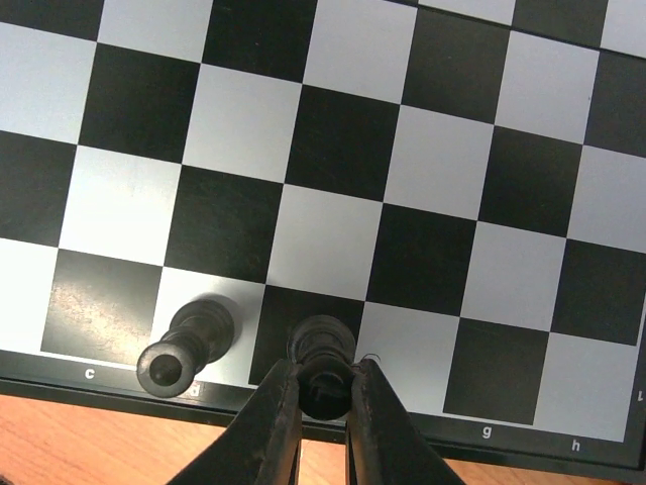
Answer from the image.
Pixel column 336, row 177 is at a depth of 124 mm.
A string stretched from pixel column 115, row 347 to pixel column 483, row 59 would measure 147 mm.
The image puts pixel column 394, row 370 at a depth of 126 mm.
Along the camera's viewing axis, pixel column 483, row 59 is 127 mm out.
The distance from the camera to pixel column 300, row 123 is 123 mm.
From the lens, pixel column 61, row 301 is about 118 mm away.
